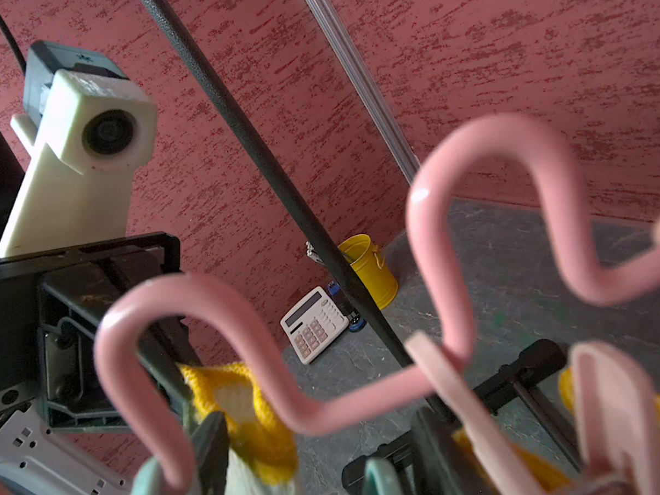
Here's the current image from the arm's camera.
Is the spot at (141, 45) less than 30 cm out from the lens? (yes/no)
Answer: no
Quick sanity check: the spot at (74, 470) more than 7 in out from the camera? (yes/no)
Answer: yes
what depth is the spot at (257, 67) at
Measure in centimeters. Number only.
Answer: 75
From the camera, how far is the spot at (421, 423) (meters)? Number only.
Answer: 0.09
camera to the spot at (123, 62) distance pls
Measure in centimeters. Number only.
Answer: 65
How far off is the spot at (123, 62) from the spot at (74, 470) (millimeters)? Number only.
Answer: 607
